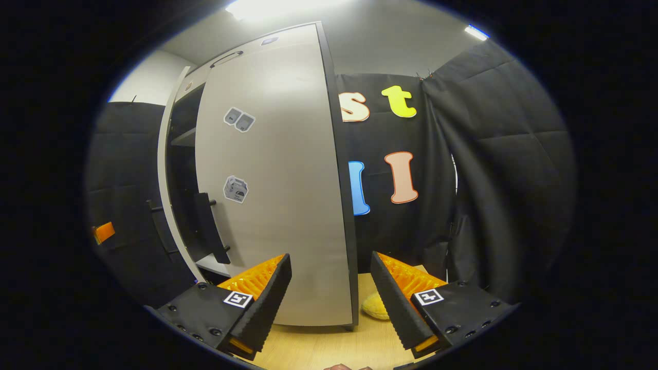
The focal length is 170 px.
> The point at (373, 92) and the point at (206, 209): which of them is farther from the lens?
the point at (373, 92)
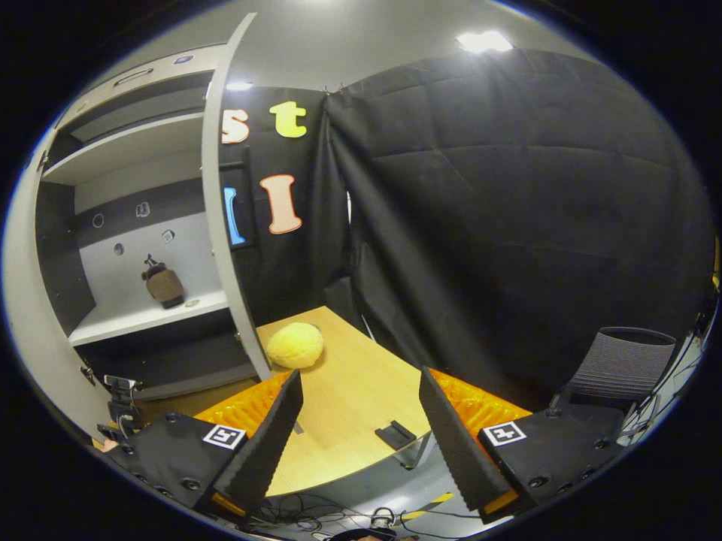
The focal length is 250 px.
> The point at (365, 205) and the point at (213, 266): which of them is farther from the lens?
the point at (365, 205)
